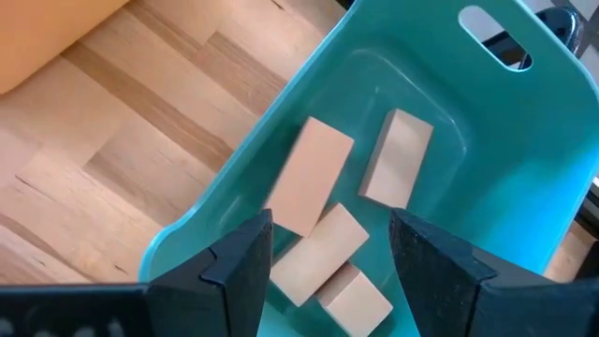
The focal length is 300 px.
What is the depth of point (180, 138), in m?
0.183
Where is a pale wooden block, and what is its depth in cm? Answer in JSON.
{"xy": [316, 256], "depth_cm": 17.6}
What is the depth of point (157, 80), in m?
0.181
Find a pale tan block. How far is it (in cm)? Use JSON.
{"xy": [302, 188], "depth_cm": 16.5}
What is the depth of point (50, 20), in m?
0.138
